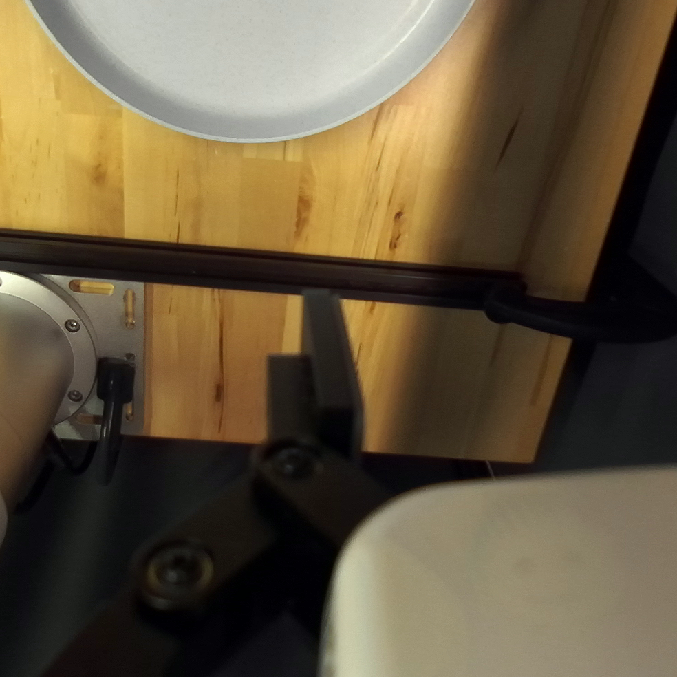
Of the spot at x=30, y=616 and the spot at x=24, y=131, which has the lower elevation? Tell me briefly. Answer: The spot at x=24, y=131 is lower.
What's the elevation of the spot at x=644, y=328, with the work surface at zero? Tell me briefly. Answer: Its height is 3.5cm.
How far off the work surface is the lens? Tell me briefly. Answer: The camera is at 42.6cm.
